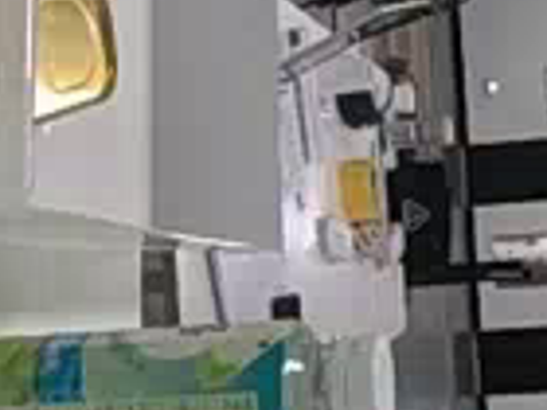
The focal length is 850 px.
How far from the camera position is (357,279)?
1.581 metres

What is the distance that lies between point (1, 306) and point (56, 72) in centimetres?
11.8

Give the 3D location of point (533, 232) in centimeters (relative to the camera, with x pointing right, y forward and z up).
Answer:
(267.2, 846.2, -29.3)

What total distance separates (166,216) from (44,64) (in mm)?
195

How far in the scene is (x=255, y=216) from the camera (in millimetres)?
539

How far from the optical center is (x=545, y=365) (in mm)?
8541

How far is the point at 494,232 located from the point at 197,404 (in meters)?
8.543

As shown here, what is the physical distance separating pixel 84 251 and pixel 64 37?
0.150m

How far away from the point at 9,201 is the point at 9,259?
15.4cm

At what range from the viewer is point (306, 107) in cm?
130.0

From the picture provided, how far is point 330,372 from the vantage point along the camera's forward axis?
1.096 feet

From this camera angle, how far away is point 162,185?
0.559m

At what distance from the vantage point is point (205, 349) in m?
0.342

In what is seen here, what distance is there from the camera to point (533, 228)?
8462 mm

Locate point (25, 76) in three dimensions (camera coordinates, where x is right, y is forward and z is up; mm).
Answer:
(-77, 291, 42)

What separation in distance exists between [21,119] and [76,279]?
21.1cm

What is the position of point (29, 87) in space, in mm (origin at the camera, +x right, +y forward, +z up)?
(-76, 292, 38)

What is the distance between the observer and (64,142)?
0.478m
